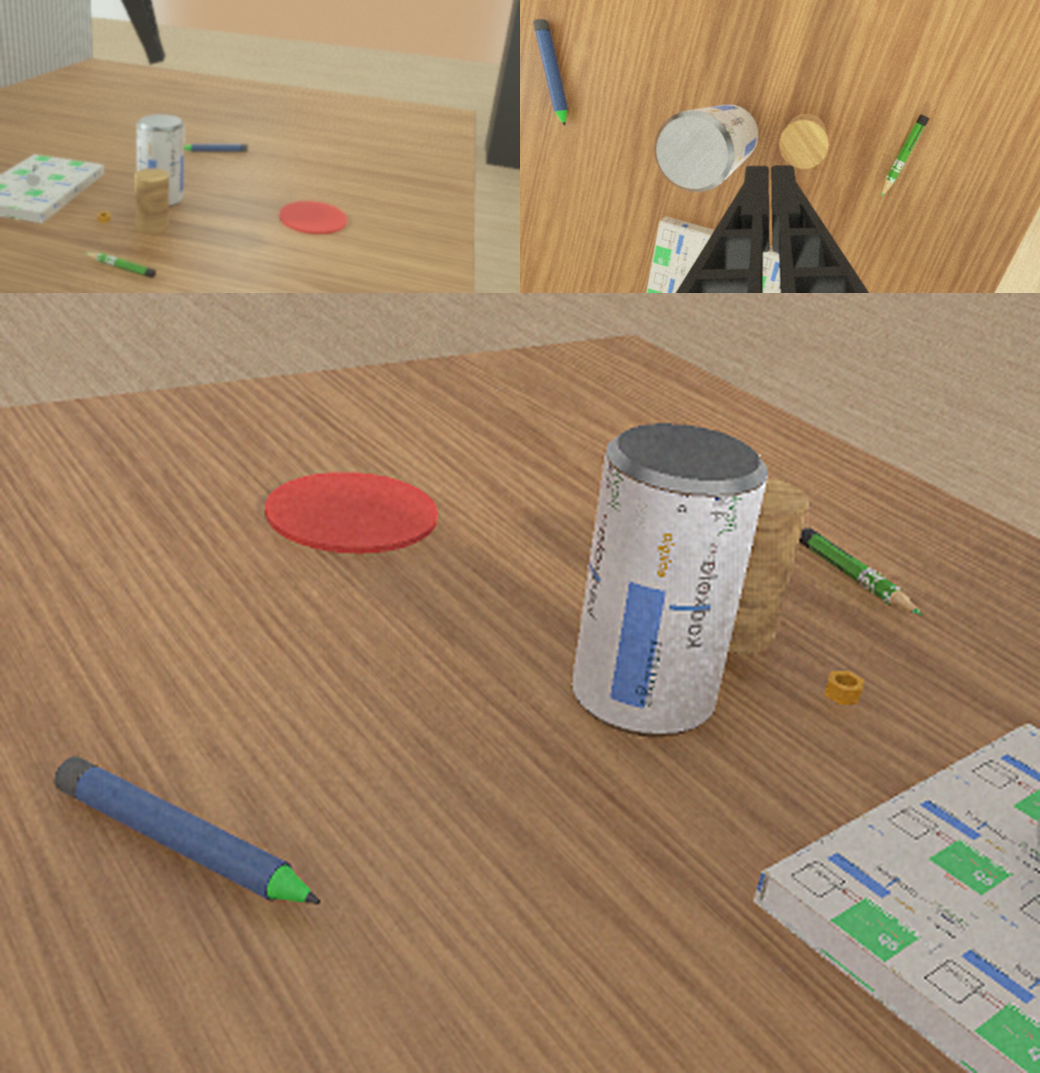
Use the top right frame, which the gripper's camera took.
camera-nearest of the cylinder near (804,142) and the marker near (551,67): cylinder
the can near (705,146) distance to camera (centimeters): 26
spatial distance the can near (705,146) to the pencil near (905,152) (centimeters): 21
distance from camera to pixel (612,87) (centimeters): 39
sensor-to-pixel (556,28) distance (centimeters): 39
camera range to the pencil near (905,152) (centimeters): 36
